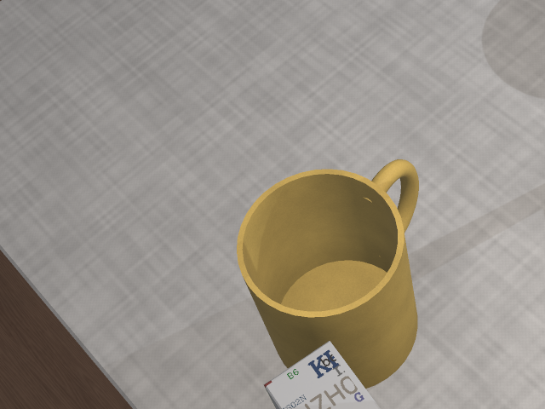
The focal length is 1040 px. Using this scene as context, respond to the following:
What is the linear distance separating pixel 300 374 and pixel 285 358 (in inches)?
3.25

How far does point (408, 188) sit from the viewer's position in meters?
0.574

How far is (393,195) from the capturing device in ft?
2.083

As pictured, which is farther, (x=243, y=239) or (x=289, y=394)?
(x=243, y=239)

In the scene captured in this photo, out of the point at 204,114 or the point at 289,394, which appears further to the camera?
the point at 204,114

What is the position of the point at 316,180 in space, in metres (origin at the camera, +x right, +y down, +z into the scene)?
(0.023, -0.013, 0.540)

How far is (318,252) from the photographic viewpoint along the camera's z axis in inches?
23.69

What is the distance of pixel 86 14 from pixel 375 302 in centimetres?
37.2

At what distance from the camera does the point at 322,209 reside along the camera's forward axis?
1.850 ft

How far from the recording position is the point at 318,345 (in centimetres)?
52.2

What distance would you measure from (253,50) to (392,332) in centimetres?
25.8

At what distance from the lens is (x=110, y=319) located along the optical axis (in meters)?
0.627

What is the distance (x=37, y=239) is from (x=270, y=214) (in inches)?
7.60

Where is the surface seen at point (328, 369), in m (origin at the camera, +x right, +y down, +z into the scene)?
(0.026, 0.077, 0.484)

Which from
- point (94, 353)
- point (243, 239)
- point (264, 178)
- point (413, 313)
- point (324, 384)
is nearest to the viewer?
point (324, 384)

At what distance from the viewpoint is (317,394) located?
47.9 centimetres

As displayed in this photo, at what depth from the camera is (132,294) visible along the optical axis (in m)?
0.633
